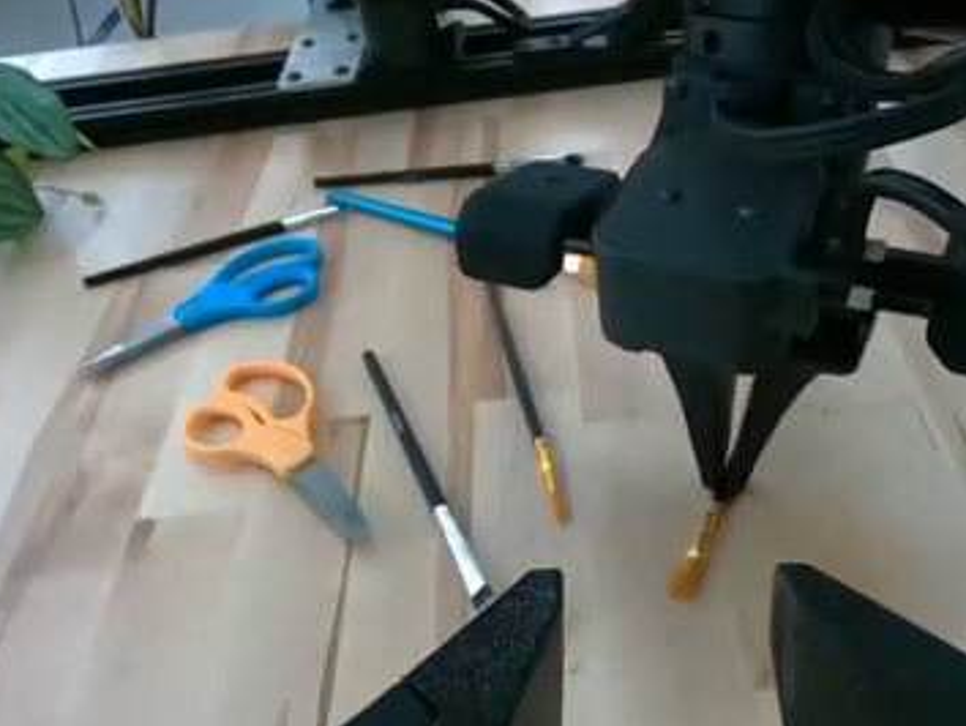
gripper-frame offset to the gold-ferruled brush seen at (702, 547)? right by 0.029 metres / down by 0.080 metres / forward by 0.176 metres
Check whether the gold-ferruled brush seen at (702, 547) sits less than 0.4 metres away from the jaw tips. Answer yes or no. yes
